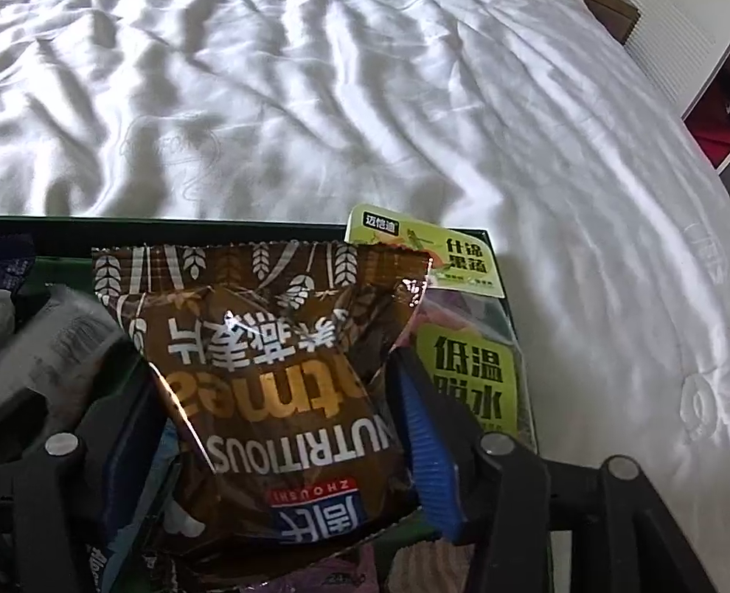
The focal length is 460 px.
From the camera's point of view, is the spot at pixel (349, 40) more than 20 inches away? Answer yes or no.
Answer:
No.
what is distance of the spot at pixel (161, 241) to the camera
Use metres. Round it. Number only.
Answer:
0.18
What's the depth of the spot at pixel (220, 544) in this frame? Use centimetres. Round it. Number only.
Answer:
8
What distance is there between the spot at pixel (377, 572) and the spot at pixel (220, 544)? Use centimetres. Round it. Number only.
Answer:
10
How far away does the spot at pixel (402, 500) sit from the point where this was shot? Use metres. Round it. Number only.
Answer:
0.09
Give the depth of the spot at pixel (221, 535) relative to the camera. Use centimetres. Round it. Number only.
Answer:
8
